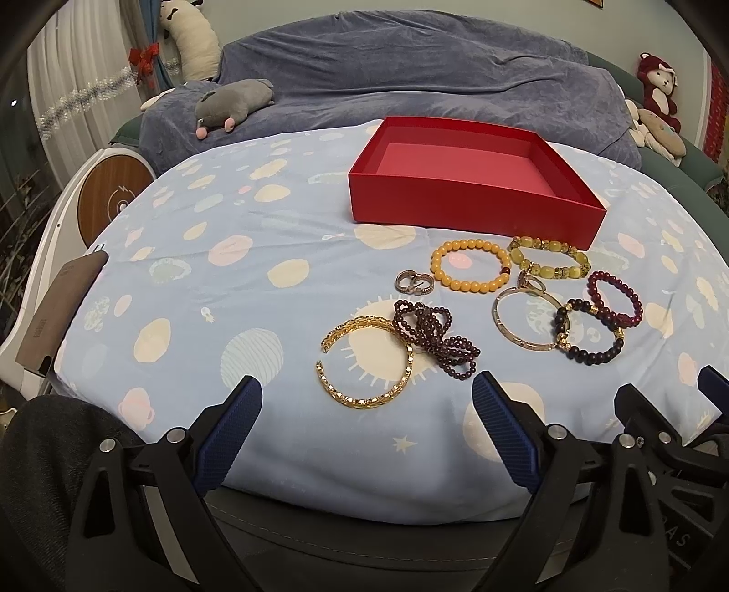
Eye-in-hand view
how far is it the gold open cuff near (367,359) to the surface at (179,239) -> 10.8 inches or so.
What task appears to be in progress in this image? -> Sorting or boxing jewellery
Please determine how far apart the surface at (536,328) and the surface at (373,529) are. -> Looks like 6.4 inches.
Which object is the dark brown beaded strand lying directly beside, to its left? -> The dark brown beaded strand is lying next to an open gold bracelet.
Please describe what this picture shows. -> Several beaded and gold-coloured bracelets and some rings lie on a light blue patterned cloth in front of an open red box, with gripper jaws in the foreground and a covered sofa with plush toys behind.
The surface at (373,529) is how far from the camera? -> The depth is 4.3 inches.
